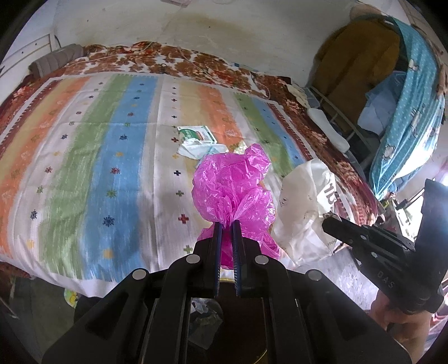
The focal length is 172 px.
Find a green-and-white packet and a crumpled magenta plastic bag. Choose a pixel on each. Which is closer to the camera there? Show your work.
Green-and-white packet: at (197, 133), depth ≈ 46.0 cm
Crumpled magenta plastic bag: at (234, 185), depth ≈ 12.4 cm
Compare the depths: 12.4 < 46.0
Closer: crumpled magenta plastic bag
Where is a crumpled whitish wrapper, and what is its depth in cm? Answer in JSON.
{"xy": [196, 150], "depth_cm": 42.7}
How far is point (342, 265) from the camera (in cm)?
116.6
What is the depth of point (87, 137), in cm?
33.0
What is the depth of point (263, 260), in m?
0.08
